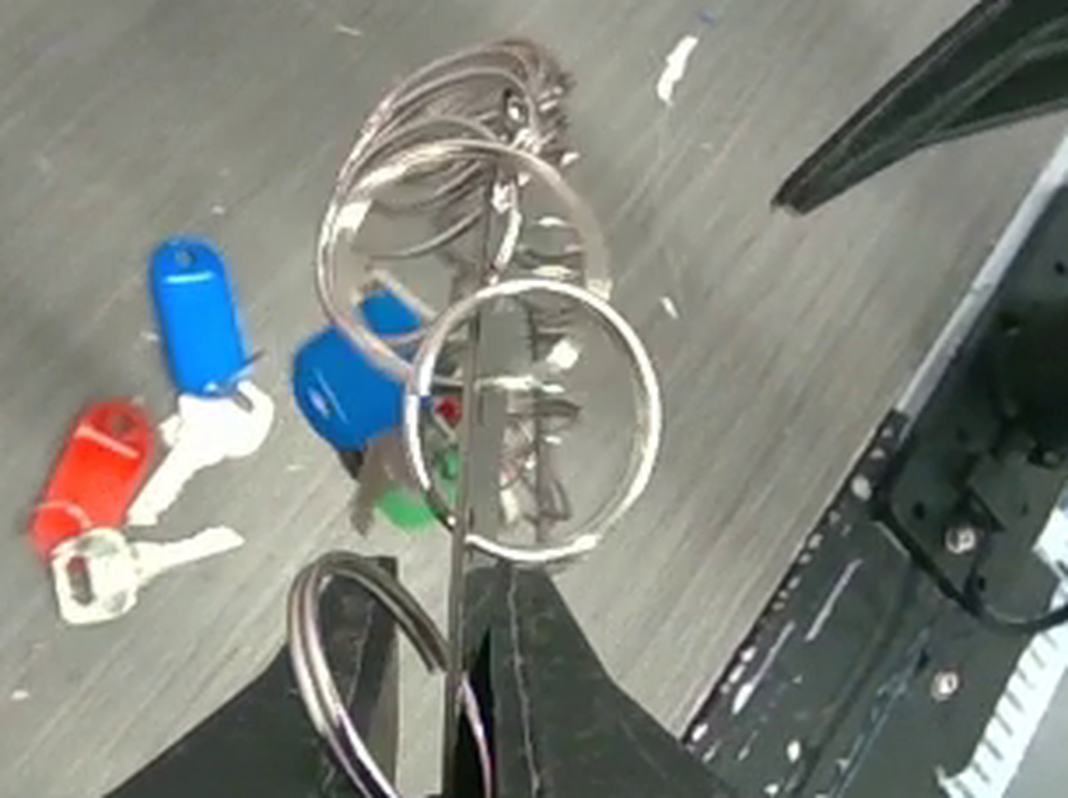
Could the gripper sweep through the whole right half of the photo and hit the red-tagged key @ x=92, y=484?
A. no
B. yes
A
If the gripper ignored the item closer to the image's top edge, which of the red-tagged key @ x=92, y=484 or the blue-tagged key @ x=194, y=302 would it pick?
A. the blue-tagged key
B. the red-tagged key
B
